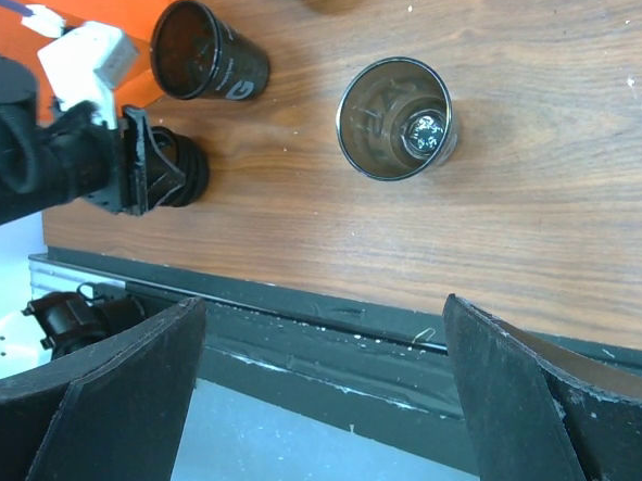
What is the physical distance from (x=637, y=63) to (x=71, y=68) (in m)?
0.429

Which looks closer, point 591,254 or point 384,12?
point 591,254

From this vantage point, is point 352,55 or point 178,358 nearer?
point 178,358

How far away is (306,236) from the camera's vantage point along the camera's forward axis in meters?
0.473

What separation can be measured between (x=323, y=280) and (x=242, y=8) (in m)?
0.319

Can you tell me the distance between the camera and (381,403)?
1.446 feet

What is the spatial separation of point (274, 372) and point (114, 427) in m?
0.440

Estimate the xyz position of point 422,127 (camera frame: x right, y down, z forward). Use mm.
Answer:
(92, -103, 392)

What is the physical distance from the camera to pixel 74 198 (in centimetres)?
35.1

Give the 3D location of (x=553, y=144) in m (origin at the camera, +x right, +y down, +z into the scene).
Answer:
(0.189, -0.078, 0.345)

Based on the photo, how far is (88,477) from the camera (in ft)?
0.249

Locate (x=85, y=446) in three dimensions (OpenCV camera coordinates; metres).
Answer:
(-0.042, 0.037, 0.075)

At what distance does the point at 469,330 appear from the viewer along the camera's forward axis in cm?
12.0

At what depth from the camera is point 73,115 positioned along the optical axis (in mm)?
360

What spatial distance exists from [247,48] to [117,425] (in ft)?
1.365

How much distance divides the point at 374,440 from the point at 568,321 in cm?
23.1

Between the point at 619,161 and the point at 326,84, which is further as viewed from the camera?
the point at 326,84

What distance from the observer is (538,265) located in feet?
1.178

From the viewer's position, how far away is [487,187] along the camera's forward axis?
37.4 centimetres

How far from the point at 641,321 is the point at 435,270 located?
167 millimetres

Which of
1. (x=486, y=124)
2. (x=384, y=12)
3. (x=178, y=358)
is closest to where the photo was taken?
(x=178, y=358)

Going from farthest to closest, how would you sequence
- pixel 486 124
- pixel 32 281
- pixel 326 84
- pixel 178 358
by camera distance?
pixel 32 281
pixel 326 84
pixel 486 124
pixel 178 358

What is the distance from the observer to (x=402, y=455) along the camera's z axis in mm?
433
